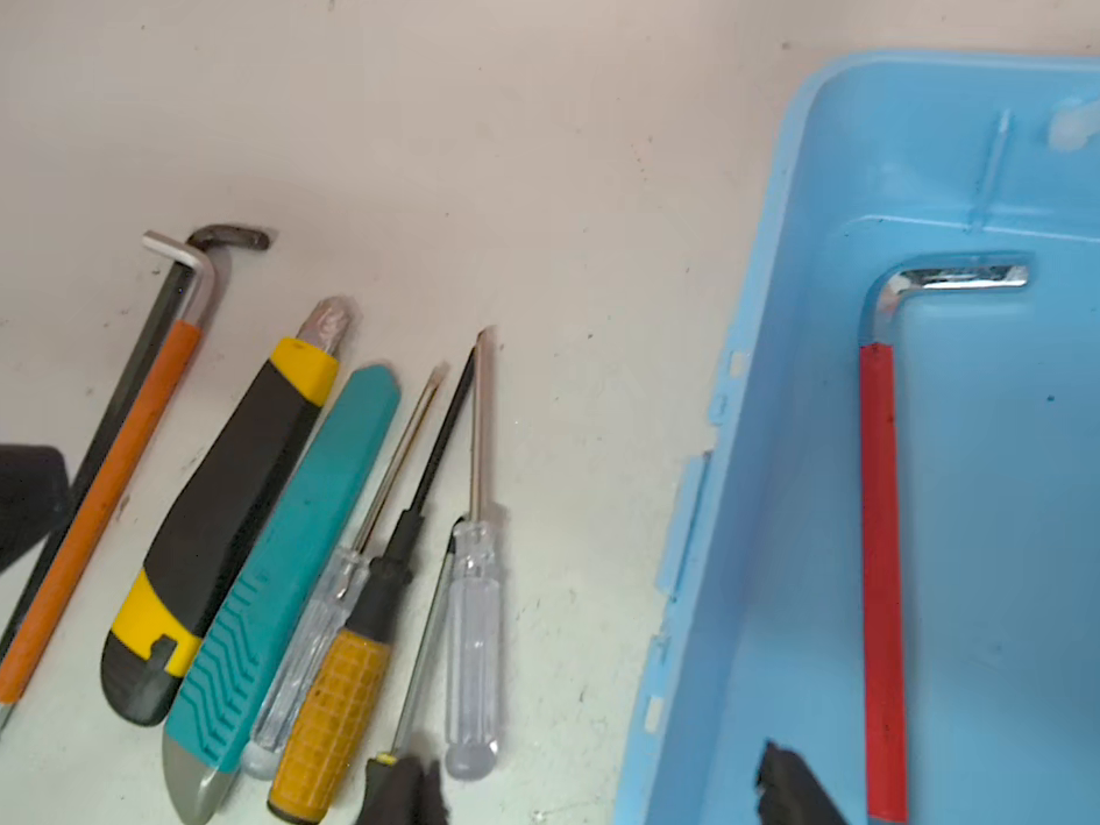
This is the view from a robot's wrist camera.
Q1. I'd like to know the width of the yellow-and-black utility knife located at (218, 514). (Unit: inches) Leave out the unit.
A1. 1.4

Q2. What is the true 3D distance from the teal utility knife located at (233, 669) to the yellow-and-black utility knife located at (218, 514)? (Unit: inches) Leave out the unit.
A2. 2.2

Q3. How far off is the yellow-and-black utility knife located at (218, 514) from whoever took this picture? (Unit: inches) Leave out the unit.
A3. 11.8

